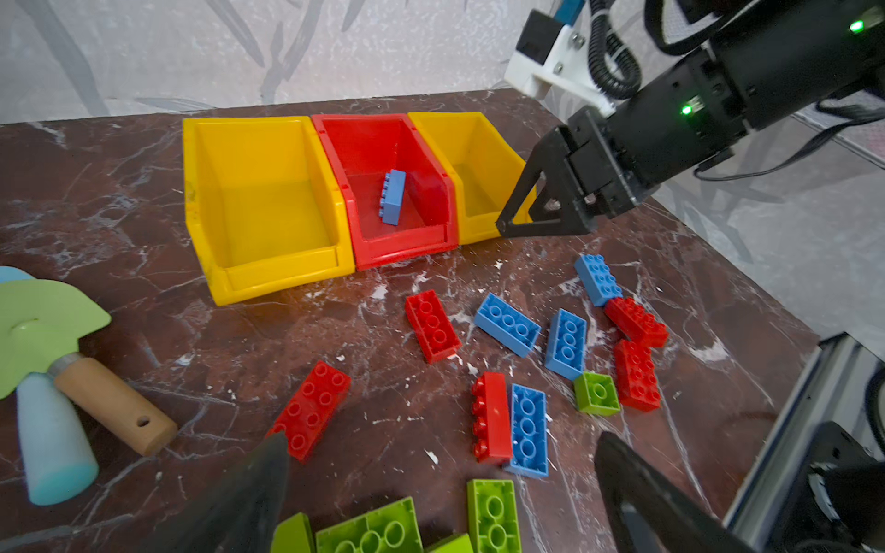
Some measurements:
Would a 2 centimetres gap between the fingers be wide enough for the blue brick located at <499, 319>?
No.

Up or down in the image: which way must the long red lego located at <311, 406> move to reach the blue brick located at <499, 319>?
up

Moving the long red lego located at <311, 406> toward the green trowel: is that a move to the left or to the right in this view?
left

Given the green trowel, is the blue brick located at <499, 319> down or up from it in the picture?
up

Does the blue brick located at <499, 319> appear to the left or to the right of the long red lego located at <311, 406> in the frame?
right

To reach where the blue brick located at <499, 319> sits, must the green trowel move closer to the camera or farther from the camera?
farther

